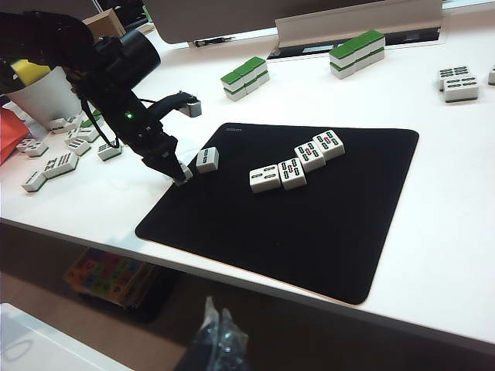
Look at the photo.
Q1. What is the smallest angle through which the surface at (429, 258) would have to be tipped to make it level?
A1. 0 degrees.

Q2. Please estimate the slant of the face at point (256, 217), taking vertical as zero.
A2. 90 degrees.

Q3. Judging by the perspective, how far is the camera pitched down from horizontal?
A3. 40 degrees.

